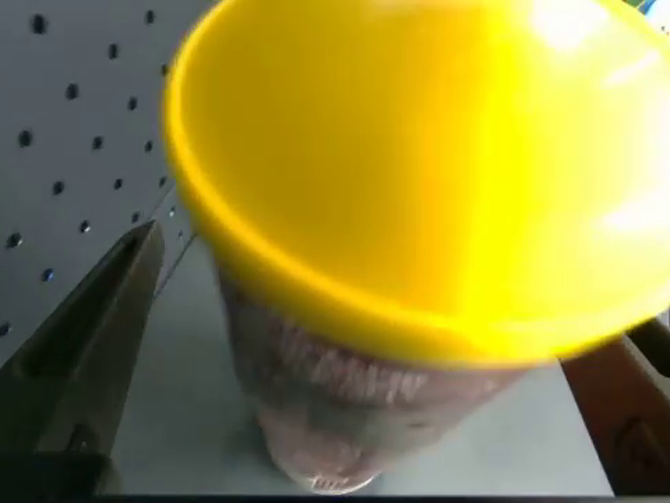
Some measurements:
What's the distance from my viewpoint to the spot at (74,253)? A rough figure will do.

I'd estimate 19 cm.

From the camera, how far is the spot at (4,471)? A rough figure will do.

The spot at (4,471) sits about 6 cm away.

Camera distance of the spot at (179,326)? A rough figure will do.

Maybe 25 cm.

